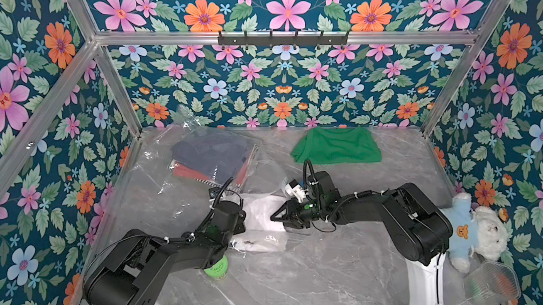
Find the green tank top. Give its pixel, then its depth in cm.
(319, 148), 113.1 cm
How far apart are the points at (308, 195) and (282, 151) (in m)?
0.28
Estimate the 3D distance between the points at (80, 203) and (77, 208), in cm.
2.0
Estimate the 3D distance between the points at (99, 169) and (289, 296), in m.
0.74
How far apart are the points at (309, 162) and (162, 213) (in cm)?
50.9
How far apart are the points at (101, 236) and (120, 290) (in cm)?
62.9
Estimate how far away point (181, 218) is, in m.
0.98
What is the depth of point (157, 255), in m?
0.49
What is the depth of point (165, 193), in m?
1.03
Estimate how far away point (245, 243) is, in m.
0.90
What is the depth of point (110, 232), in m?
0.97
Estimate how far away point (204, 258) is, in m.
0.65
